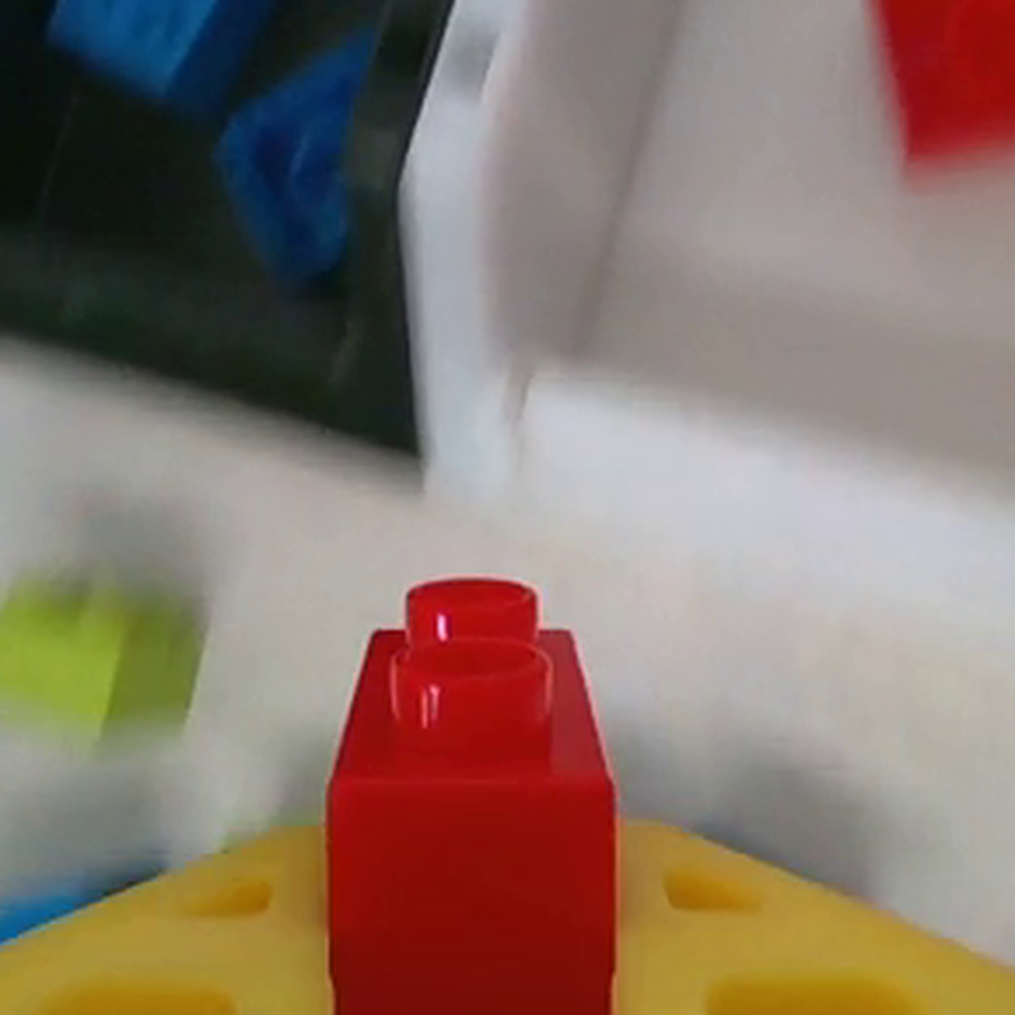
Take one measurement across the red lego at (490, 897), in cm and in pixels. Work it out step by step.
Actual size ~ 1.5 cm
Edge pixels: (330, 897), (617, 897)
Apparent size = 617 - 330 = 287 px
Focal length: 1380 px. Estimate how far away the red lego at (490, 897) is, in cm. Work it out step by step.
Distance = focal length * actual size / apparent size = 1380 * 1.5 / 287 = 7.2 cm
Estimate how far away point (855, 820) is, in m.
0.23
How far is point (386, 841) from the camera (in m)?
0.07
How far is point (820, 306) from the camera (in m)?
0.24
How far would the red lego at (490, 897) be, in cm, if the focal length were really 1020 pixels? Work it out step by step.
Distance = focal length * actual size / apparent size = 1020 * 1.5 / 287 = 5.3 cm
